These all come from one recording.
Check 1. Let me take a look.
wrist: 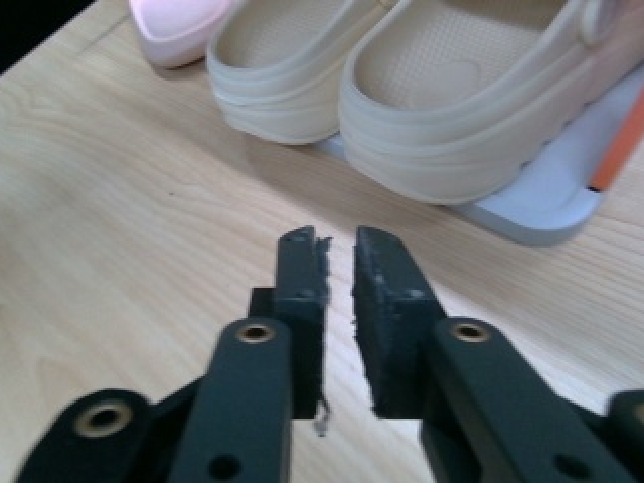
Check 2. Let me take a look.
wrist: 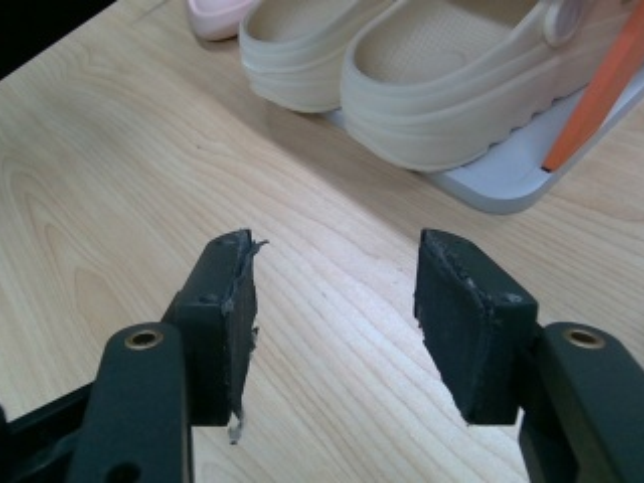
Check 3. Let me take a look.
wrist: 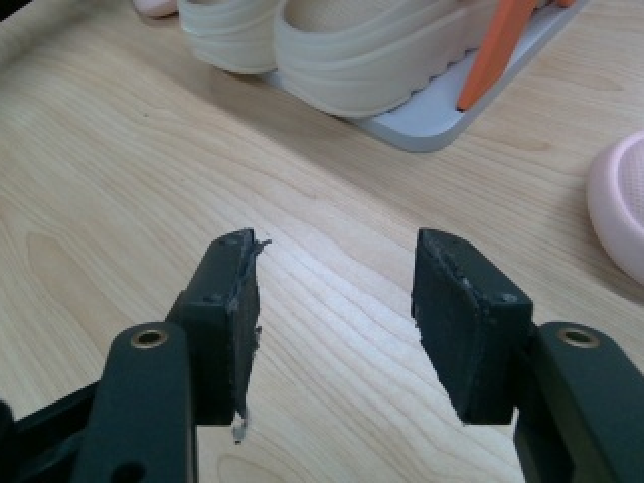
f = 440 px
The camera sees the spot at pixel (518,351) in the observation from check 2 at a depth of 7.7 centimeters.
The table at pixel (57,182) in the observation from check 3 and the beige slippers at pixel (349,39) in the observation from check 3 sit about 22.6 centimeters from each other.
